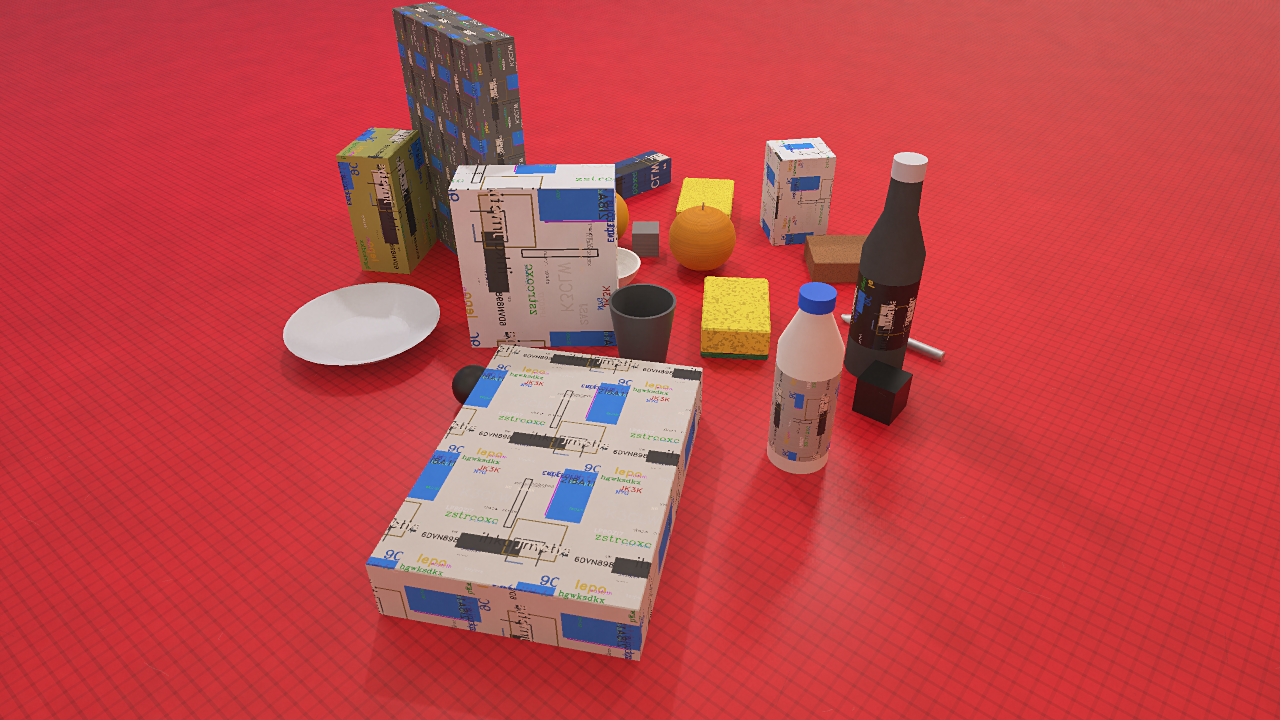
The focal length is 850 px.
In this picture, how far from the camera is the surface at x=772, y=462 in centimetres? Number only.
77.7
Is it the block seen at x=645, y=238 or the cube seen at x=882, y=392 that's farther from the camera?
block
Say the depth of the box seen at x=796, y=189. [centimetres] Number only.
107.8
Quick check: how far is the block seen at x=645, y=238 from the box seen at x=796, y=189 in centimetres? Number only.
20.2
